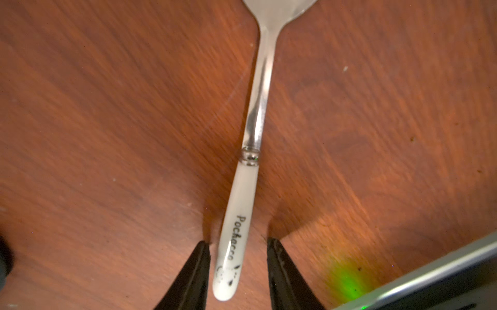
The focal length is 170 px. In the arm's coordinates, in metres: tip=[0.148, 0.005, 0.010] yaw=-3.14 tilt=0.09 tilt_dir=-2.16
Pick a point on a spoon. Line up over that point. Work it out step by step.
Spoon: pixel (237, 227)
Where the gripper would land: (241, 251)
Offset right in the image ≈ -0.002 m
Offset up in the image ≈ 0.023 m
Image right, in the arm's axes = (cos(yaw), sin(yaw)) = (cos(-3.14), sin(-3.14)) = (-1.000, -0.002)
Image up, in the arm's axes = (-sin(yaw), cos(yaw)) = (0.002, -1.000)
Move = offset right * image right + offset up * image up = -0.002 * (-1.000, -0.002) + 0.023 * (0.002, -1.000) = (0.002, -0.023) m
Target = tip + move = (0.148, 0.005) + (0.002, -0.023) = (0.150, -0.018) m
Length of the move = sqrt(0.002^2 + (-0.023)^2) = 0.023 m
Lined up before moving (within 0.02 m)? 0.023 >= 0.02, so no
